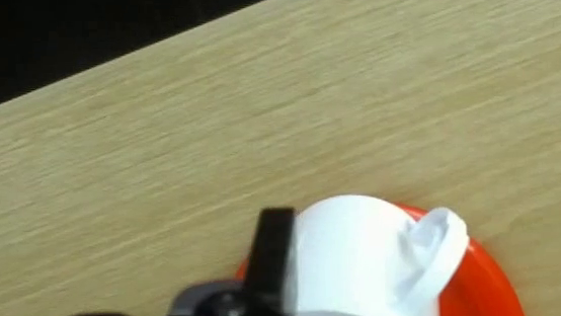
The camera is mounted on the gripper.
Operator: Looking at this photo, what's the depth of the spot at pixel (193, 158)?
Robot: 33.1 centimeters
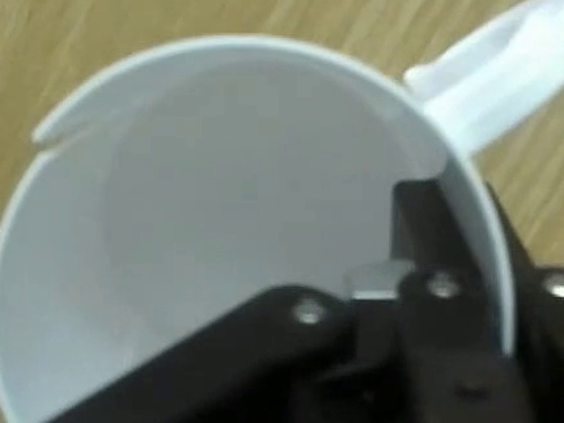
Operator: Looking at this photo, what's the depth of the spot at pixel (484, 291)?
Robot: 13.1 centimeters
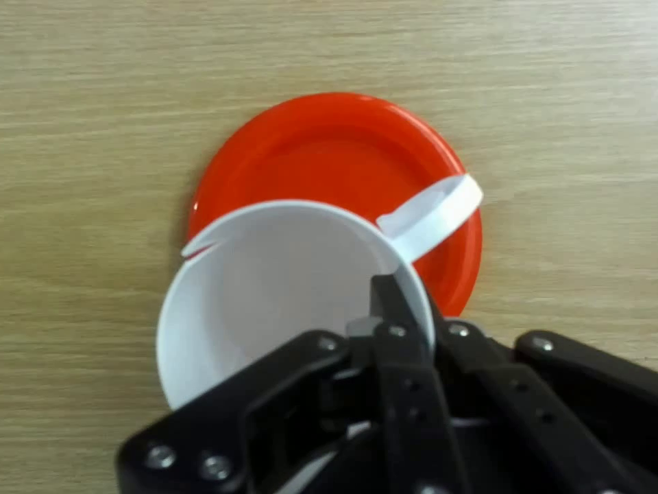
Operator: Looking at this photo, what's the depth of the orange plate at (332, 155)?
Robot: 23.9 centimeters
